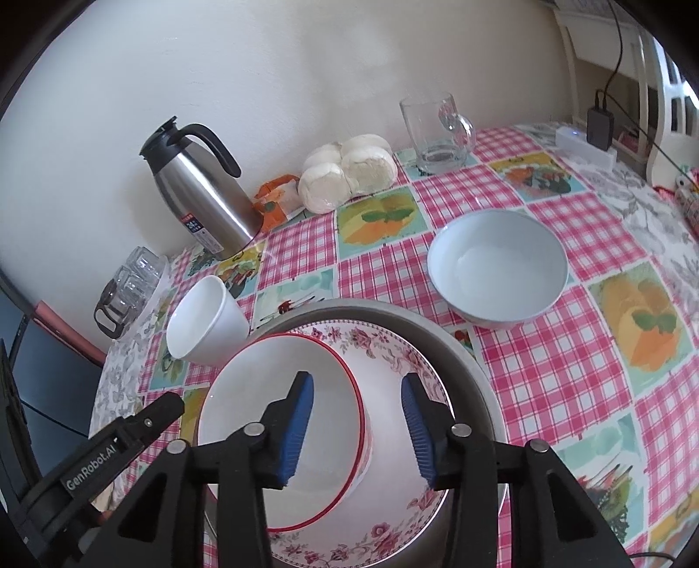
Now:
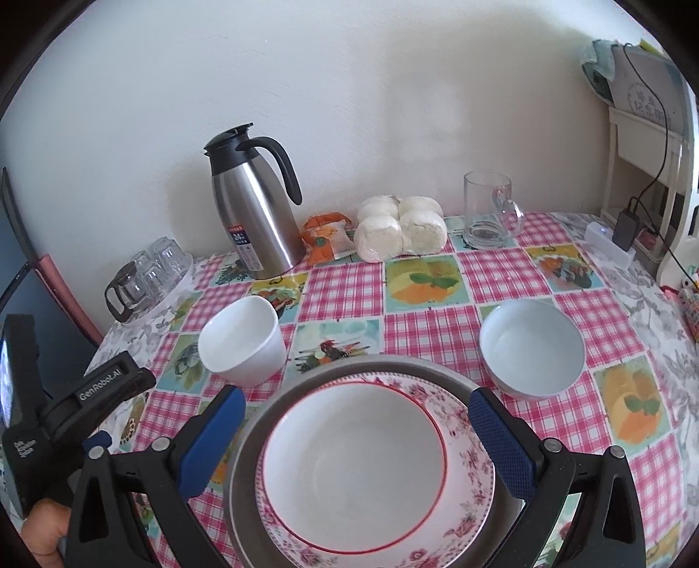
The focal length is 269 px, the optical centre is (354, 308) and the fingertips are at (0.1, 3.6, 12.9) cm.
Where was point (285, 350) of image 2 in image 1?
[247, 321]
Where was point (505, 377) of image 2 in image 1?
[470, 306]
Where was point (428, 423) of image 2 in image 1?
[343, 371]
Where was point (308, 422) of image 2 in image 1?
[240, 389]
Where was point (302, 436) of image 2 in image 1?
[240, 405]
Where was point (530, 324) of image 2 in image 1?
[492, 239]
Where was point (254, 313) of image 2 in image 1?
[208, 293]
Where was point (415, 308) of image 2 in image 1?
[369, 248]
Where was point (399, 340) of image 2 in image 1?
[354, 285]
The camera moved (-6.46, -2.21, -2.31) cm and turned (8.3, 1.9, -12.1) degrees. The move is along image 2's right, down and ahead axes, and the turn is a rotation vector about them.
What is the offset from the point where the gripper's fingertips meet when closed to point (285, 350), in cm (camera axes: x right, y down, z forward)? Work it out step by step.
Match in image 1: (247, 321)
Lens distortion: too large to triangulate
Depth by eye ≈ 34.2 cm
Right of the camera ≈ -9.0 cm
Down from the camera ≈ 5.5 cm
Offset = (right, down, depth) - fingertips = (-9.0, 5.5, 34.2) - (0.1, 3.6, 12.9) = (-9.1, 1.9, 21.3) cm
Would the fingertips close on that exact spot? no
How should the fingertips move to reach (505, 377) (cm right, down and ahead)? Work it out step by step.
Match in image 1: (470, 306)
Lens distortion: too large to triangulate
Depth by eye ≈ 22.8 cm
Right of the camera ≈ 14.9 cm
Down from the camera ≈ 6.8 cm
Offset = (right, down, depth) - fingertips = (14.9, 6.8, 22.8) - (0.1, 3.6, 12.9) = (14.8, 3.2, 9.9) cm
Would the fingertips close on that exact spot? no
